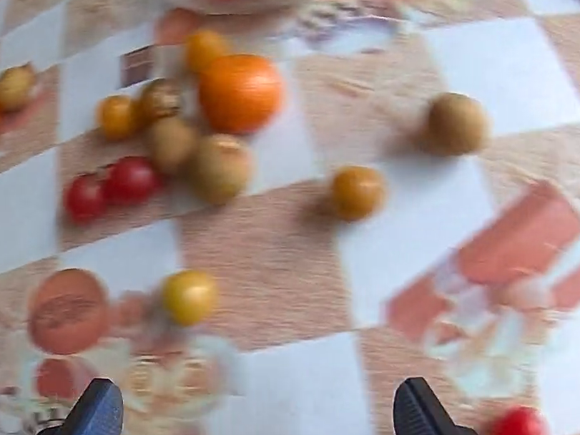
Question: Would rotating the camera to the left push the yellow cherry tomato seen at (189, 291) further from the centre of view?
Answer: no

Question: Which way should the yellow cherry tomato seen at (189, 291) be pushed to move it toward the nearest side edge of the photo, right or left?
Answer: left

